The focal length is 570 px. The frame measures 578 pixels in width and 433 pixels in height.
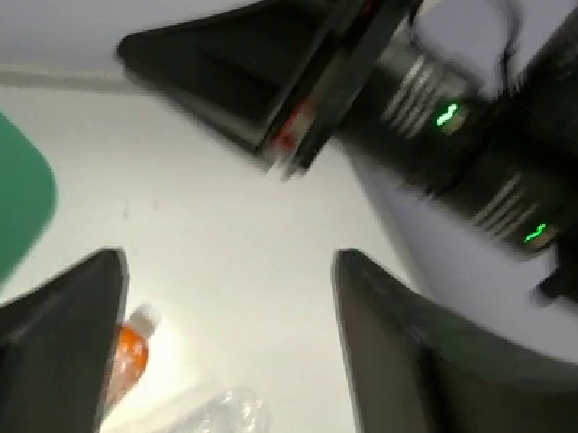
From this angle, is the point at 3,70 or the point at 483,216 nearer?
the point at 483,216

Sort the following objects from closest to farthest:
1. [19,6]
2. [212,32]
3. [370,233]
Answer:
[212,32]
[19,6]
[370,233]

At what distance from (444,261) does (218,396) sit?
19.30 inches

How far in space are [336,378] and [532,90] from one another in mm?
580

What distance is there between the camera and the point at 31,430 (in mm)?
90

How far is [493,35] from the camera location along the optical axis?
0.87 meters

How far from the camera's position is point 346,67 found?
8.81 inches

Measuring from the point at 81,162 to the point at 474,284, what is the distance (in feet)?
2.06

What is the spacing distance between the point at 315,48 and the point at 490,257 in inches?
29.59

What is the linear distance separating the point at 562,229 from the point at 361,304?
15.2 centimetres

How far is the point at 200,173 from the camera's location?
78.0 centimetres

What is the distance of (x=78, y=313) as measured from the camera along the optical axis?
0.375 ft

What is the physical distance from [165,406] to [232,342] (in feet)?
0.38

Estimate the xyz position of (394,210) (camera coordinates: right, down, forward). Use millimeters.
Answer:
(185, -11, 1016)

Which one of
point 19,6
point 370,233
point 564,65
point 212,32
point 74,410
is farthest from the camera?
point 370,233

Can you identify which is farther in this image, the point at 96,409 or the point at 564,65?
the point at 564,65

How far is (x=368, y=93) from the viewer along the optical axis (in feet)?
0.76

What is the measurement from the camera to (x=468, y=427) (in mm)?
67

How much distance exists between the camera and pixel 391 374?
0.10 m

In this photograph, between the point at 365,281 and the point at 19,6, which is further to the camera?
the point at 19,6

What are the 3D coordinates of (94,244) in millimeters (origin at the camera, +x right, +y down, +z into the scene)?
(-219, 31, 625)

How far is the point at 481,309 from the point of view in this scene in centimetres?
92.4

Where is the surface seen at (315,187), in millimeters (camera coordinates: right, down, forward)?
(41, -47, 914)
